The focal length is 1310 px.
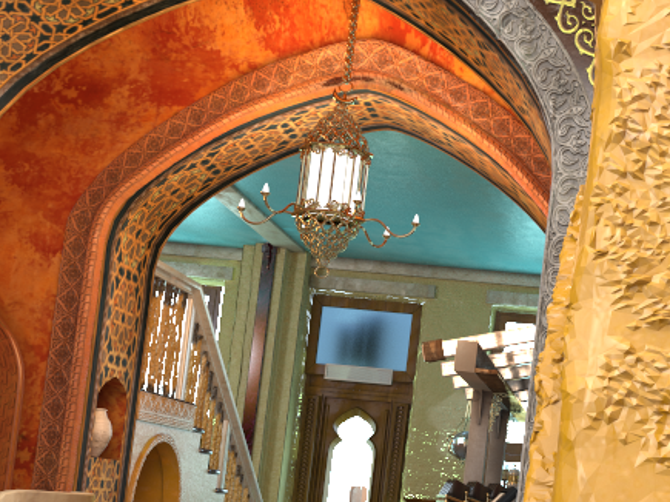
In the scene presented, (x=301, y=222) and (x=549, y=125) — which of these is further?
(x=301, y=222)

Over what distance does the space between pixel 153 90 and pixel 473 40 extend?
394 cm

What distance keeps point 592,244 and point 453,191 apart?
12.9m

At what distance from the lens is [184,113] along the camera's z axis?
35.5 ft

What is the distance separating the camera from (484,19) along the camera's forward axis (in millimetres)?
7040

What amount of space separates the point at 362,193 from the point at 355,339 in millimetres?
9049

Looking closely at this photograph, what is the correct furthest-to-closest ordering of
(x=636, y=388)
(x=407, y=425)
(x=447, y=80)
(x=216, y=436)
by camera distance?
1. (x=407, y=425)
2. (x=216, y=436)
3. (x=447, y=80)
4. (x=636, y=388)

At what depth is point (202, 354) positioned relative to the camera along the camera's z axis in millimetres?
13718

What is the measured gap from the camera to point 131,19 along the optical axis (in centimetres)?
869

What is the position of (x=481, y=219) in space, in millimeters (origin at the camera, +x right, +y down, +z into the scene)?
(1598, -366, 14918)

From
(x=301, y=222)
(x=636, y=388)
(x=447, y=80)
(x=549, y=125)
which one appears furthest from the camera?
(x=447, y=80)

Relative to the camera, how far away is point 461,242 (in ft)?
53.6

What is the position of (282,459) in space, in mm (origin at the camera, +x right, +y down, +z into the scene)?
(-677, 2755, 17712)

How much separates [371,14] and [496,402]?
15.8 feet

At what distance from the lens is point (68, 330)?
10651 mm

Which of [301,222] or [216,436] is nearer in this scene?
[301,222]

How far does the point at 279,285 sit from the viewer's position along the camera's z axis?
18.0 m

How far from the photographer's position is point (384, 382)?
18.0 meters

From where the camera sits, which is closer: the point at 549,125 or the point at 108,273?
the point at 549,125

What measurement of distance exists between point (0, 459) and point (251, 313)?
7594mm

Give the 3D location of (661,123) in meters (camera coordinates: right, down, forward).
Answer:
(0.24, -0.10, 0.97)

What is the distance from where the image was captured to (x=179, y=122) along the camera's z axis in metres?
10.8

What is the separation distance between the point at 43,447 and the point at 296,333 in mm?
7704
